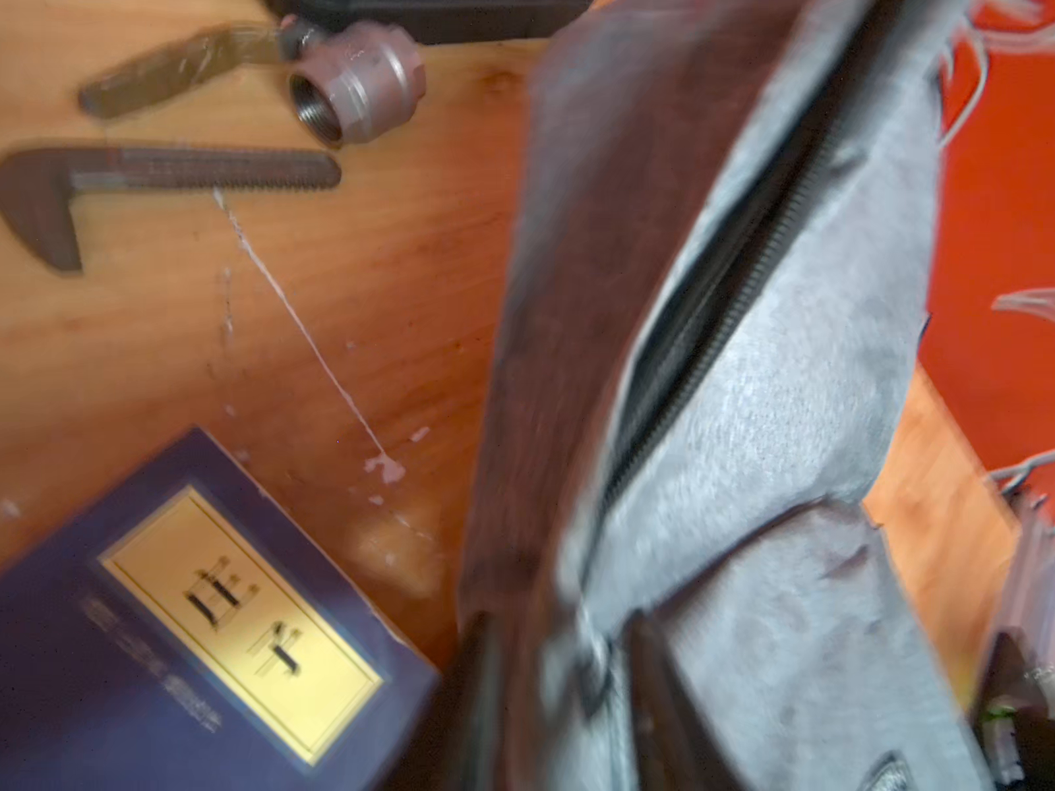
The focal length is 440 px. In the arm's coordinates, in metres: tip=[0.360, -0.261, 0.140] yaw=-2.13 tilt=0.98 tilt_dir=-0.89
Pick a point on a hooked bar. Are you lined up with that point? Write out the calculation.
Hooked bar: at (175, 172)
Going straight down, the gripper lands at: (425, 621)
Error right in the image ≈ -0.134 m
Error up in the image ≈ 0.170 m
Image right, in the arm's axes = (cos(yaw), sin(yaw)) = (cos(-2.13), sin(-2.13)) = (-0.531, -0.848)
Image up, in the arm's axes = (-sin(yaw), cos(yaw)) = (0.848, -0.531)
Move = error right · image right + error up · image up = -0.134 · (-0.531, -0.848) + 0.170 · (0.848, -0.531) = (0.215, 0.023) m
Target = tip + move = (0.360, -0.261) + (0.215, 0.023) = (0.575, -0.238) m
Length of the move = √(0.215² + 0.023²) = 0.216 m
Lined up (within 0.02 m)? 0.216 ≥ 0.02, so no
